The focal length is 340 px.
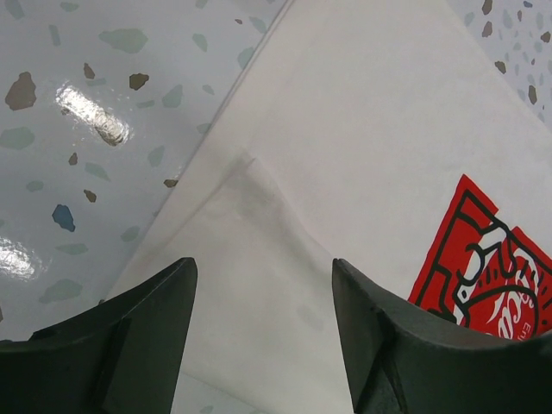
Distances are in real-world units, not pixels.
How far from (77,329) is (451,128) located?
33.4 cm

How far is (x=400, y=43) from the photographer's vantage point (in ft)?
0.932

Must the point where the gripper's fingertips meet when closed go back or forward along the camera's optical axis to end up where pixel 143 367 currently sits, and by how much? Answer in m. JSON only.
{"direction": "back", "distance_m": 0.058}

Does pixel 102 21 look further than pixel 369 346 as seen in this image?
Yes

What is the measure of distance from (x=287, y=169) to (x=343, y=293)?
0.135m

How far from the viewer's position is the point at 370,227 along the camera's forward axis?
27.7cm

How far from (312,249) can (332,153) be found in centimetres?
7.4

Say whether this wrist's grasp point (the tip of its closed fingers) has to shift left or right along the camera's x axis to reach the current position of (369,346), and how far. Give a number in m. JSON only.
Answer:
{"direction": "right", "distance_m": 0.032}

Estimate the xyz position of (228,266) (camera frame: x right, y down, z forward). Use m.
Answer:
(-0.036, 0.038, 0.225)

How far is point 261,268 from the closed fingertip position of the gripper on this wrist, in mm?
89

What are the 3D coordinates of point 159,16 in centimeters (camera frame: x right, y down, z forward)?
(-7.4, -11.6, 20.1)

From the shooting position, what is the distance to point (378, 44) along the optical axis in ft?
0.897

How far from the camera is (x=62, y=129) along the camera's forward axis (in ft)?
0.596

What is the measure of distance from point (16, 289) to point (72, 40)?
5.40 inches

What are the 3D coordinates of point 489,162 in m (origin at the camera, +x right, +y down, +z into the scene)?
(0.213, -0.048, 0.342)

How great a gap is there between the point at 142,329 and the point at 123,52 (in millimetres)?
170

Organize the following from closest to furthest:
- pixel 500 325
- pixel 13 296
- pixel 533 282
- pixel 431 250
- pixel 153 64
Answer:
pixel 13 296 → pixel 153 64 → pixel 431 250 → pixel 500 325 → pixel 533 282

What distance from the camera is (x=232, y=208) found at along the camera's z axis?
0.225 metres

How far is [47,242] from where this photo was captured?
181 millimetres

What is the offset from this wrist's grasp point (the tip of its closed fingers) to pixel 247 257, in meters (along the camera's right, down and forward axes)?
(-0.015, 0.008, 0.083)

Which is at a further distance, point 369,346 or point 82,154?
point 82,154

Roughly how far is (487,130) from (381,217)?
164 mm

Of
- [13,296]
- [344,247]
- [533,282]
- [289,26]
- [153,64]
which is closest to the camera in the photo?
[13,296]

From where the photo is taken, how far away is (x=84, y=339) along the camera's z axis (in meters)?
0.066

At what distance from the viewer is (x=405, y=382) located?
0.065 meters

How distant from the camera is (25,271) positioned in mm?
177

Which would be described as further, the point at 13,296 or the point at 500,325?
the point at 500,325
